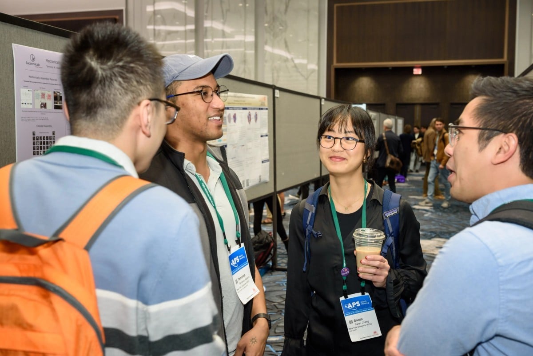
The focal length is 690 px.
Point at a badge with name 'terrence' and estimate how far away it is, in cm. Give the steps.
Pixel: (242, 274)
Endpoints: (234, 246), (248, 301)
Size in pixels = √((248 − 234)² + (301 − 246)²) = 57 px
Actual size ≈ 15.7 cm
Depth = focal length × actual size / size in pixels = 690 × 15.7 / 57 = 190.1 cm
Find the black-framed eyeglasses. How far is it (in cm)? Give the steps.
Pixel: (207, 93)
Endpoints: (167, 95), (229, 90)
Size in pixels = √((229 − 167)² + (95 − 90)²) = 62 px
Actual size ≈ 17.3 cm
Depth = focal length × actual size / size in pixels = 690 × 17.3 / 62 = 192.5 cm
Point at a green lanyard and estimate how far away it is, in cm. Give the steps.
Pixel: (339, 236)
Endpoints: (346, 297), (365, 179)
Size in pixels = √((365 − 346)² + (297 − 179)²) = 120 px
Actual size ≈ 35.0 cm
Depth = focal length × actual size / size in pixels = 690 × 35.0 / 120 = 201.2 cm
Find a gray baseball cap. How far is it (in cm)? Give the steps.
Pixel: (195, 67)
Endpoints: (163, 70), (232, 64)
Size in pixels = √((232 − 163)² + (70 − 64)²) = 69 px
Actual size ≈ 19.0 cm
Depth = focal length × actual size / size in pixels = 690 × 19.0 / 69 = 190.0 cm
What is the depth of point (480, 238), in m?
1.377
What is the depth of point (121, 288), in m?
1.253
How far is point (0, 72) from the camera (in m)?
1.682
